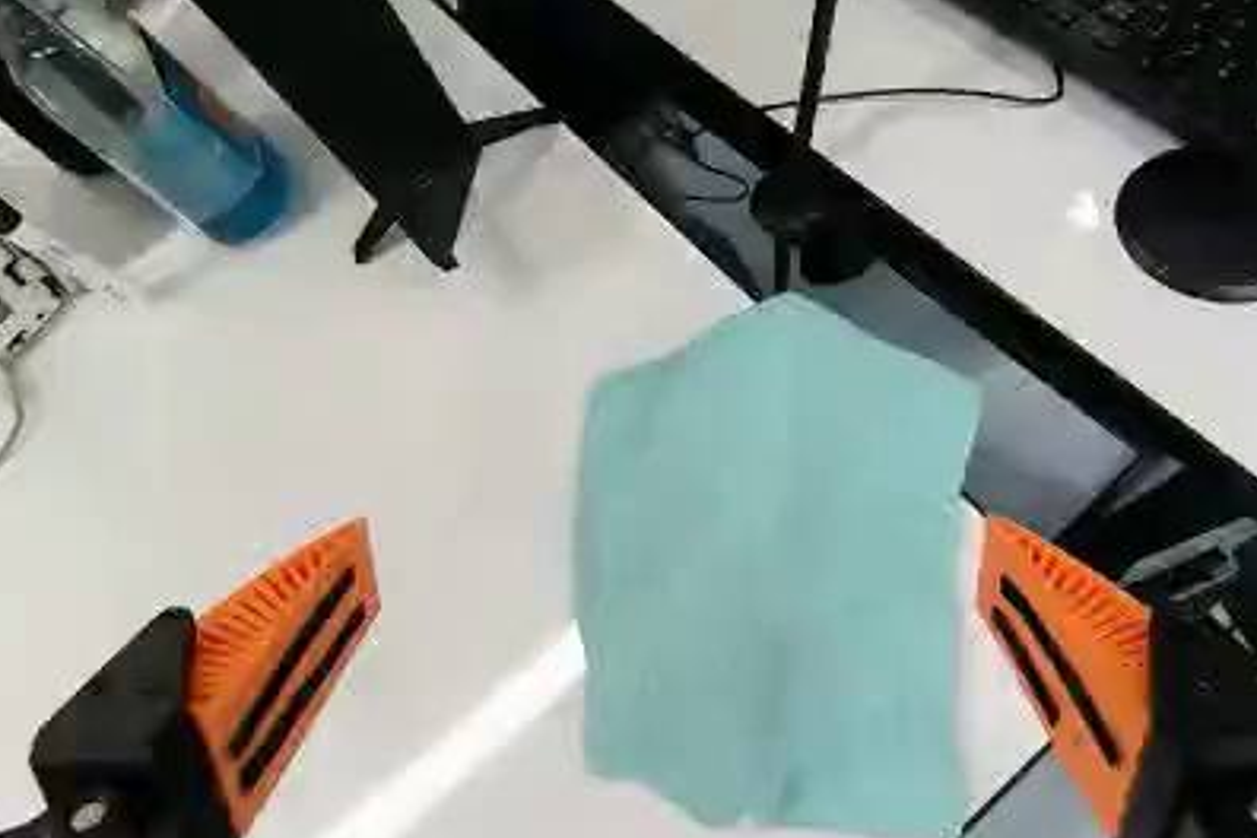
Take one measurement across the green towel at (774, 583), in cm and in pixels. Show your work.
True size ≈ 23.4 cm
Edges: (771, 828), (778, 298)
Apparent size = √((778 − 771)² + (828 − 298)²) = 530 px
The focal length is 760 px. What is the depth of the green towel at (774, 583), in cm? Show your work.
Distance = focal length × true size / apparent size = 760 × 23.4 / 530 = 33.6 cm
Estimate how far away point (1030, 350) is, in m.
0.391
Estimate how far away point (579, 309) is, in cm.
43.1
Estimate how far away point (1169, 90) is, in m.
0.380
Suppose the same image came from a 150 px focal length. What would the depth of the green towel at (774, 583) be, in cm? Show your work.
Distance = focal length × true size / apparent size = 150 × 23.4 / 530 = 6.6 cm
